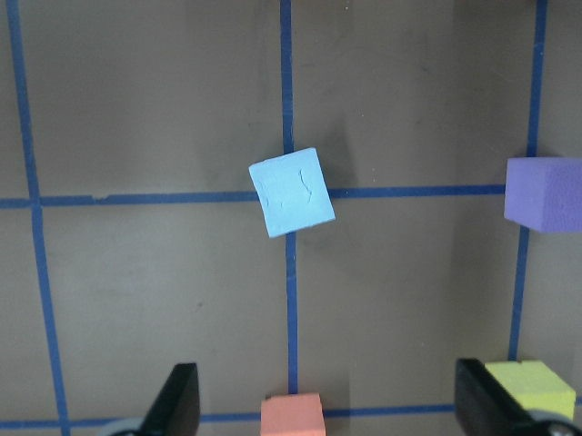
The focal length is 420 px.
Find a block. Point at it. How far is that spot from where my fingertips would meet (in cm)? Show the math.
Where the fingertips would meet: at (323, 370), depth: about 16.0 cm
Block: at (289, 183), depth: about 34.9 cm
Ahead = object depth - fingertip depth = 34.9 - 16.0 = 18.9 cm
Right of the fingertips: about -1.4 cm
Down from the fingertips: about -8.6 cm
Straight-line distance = sqrt(ahead^2 + right^2 + down^2) = sqrt(18.9^2 + (-1.4)^2 + (-8.6)^2) = 20.8 cm
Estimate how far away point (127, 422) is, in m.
0.450
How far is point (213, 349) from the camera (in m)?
0.437
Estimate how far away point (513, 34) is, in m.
0.387
